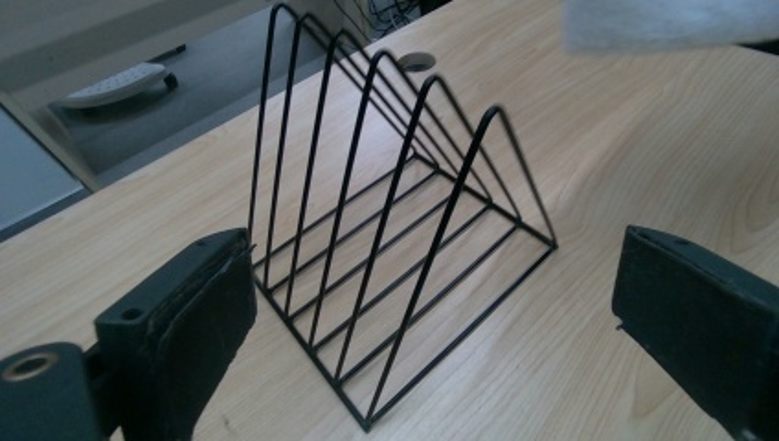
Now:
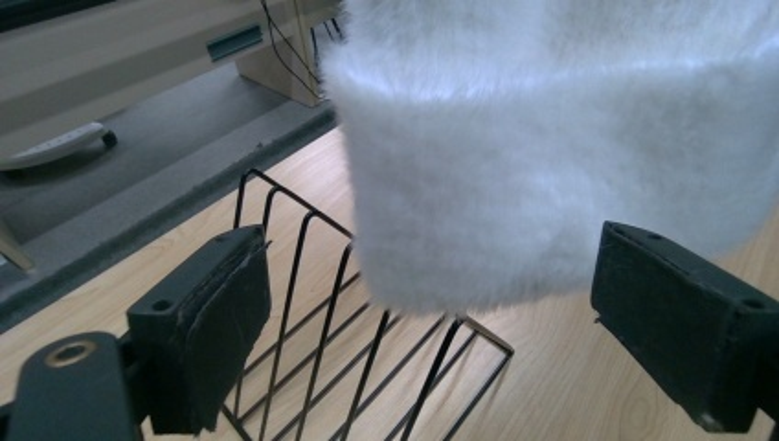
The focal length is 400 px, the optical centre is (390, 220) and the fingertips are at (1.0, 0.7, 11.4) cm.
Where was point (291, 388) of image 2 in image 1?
[310, 272]
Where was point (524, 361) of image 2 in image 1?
[568, 256]
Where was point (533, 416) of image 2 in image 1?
[574, 307]
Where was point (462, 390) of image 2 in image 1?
[497, 280]
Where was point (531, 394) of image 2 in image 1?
[574, 287]
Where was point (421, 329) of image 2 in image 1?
[457, 223]
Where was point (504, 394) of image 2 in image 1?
[542, 286]
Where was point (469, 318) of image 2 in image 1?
[510, 214]
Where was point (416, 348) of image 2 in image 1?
[449, 239]
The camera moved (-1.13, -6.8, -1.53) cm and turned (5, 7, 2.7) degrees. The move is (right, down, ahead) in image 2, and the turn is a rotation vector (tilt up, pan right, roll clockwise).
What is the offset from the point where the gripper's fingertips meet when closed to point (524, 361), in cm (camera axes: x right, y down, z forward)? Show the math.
In image 1: (568, 256)
Lens distortion: small
Corrected for the turn = (568, 256) rotated by (-5, -7, -2.7) degrees = (516, 282)
Parallax in y = 282 - 361 = -79 px
Pixels from centre = 282 - 220 = 62 px
Depth = (focal length · move down - pixels from centre · move ahead) / parallax = (400 · (-6.8) - 62 · (-1.53)) / (-79) = (-2720 - (-94.86)) / (-79) = -2625.14 / (-79) = 33.2 cm
Right of the camera = (x - centre x) · depth / focal length = (524 - 390) · 33.2 / 400 = 11.1 cm
Down from the camera = (y - centre y) · depth / focal length = (361 - 220) · 33.2 / 400 = 11.7 cm
From the fingertips = (right, down, depth) - fingertips = (11.1, 11.7, 33.2) - (1.0, 0.7, 11.4) = (10.1, 11.0, 21.8) cm
Would the fingertips close on that exact spot? no
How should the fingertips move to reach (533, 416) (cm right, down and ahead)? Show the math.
In image 1: (574, 307)
Lens distortion: small
Corrected for the turn = (574, 307) rotated by (-5, -7, -2.7) degrees = (525, 332)
Parallax in y = 332 - 416 = -84 px
Pixels from centre = 332 - 220 = 112 px
Depth = (focal length · move down - pixels from centre · move ahead) / parallax = (400 · (-6.8) - 112 · (-1.53)) / (-84) = (-2720 - (-171.36)) / (-84) = -2548.64 / (-84) = 30.3 cm
Right of the camera ≈ 11.0 cm
Down from the camera ≈ 15.0 cm
From the fingertips = (right, down, depth) - fingertips = (11.0, 15.0, 30.3) - (1.0, 0.7, 11.4) = (10.0, 14.3, 18.9) cm
Would the fingertips close on that exact spot? no
